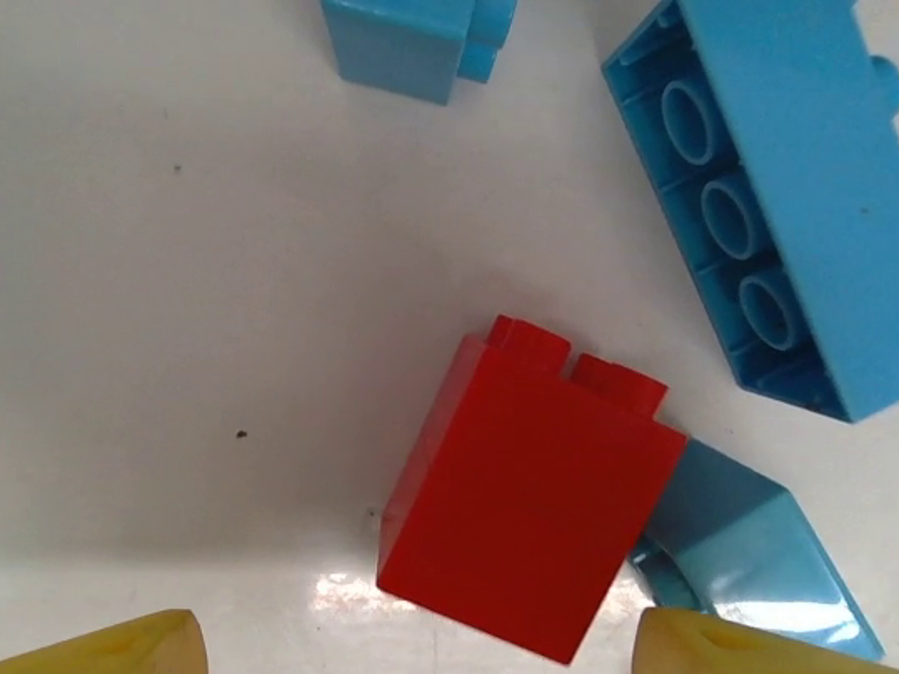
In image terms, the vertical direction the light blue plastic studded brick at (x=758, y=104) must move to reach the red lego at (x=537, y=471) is down.
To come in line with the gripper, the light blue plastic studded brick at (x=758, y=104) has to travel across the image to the left.
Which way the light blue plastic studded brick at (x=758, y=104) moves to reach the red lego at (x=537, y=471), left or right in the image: left.
